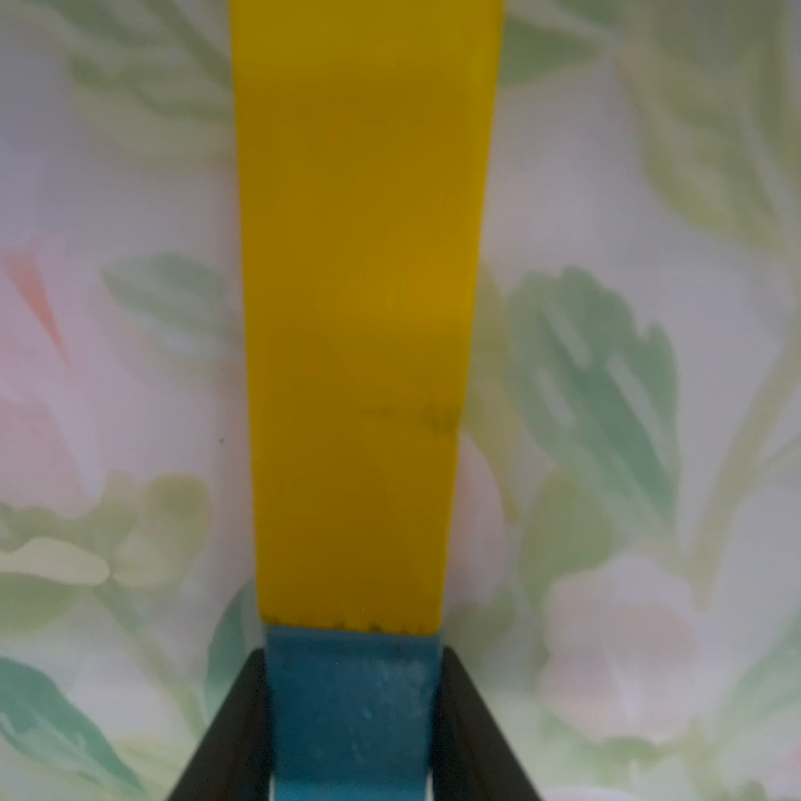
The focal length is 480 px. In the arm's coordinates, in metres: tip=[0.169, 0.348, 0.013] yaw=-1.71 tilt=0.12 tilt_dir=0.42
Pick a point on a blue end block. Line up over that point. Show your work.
Blue end block: at (349, 693)
Where the gripper would land: (356, 655)
Offset right in the image ≈ 0.000 m
Offset up in the image ≈ 0.008 m (measured parallel to the ground, though from here the point appears below the landing spot)
Image right, in the arm's axes = (cos(yaw), sin(yaw)) = (cos(-1.71), sin(-1.71)) = (-0.139, -0.990)
Image up, in the arm's axes = (-sin(yaw), cos(yaw)) = (0.990, -0.139)
Move = offset right * image right + offset up * image up = 0.000 * (-0.139, -0.990) + 0.008 * (0.990, -0.139) = (0.008, -0.001) m
Target = tip + move = (0.169, 0.348) + (0.008, -0.001) = (0.177, 0.347) m
Distance to move = sqrt(0.008^2 + (-0.001)^2) = 0.008 m
Lined up already (within 0.02 m)? 0.008 < 0.02, so yes
